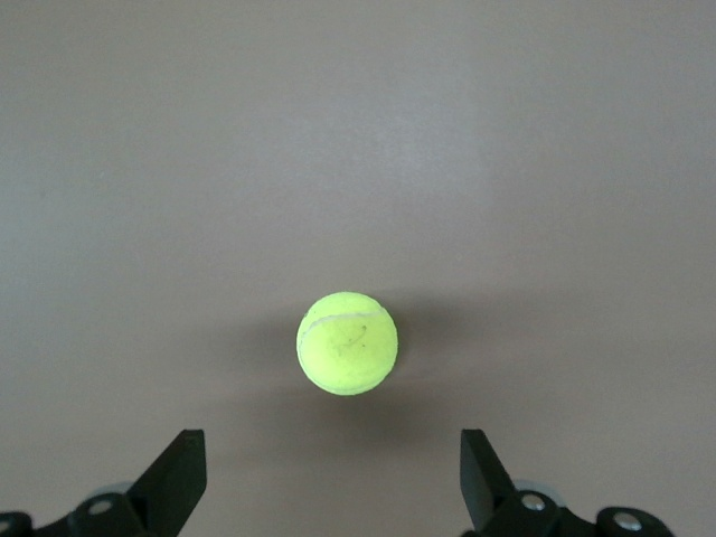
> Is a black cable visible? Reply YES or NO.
NO
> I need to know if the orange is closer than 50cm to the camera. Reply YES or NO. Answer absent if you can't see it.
absent
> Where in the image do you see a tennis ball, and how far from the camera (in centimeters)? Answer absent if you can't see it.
[348, 342], 25cm
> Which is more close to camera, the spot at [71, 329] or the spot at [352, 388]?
the spot at [352, 388]
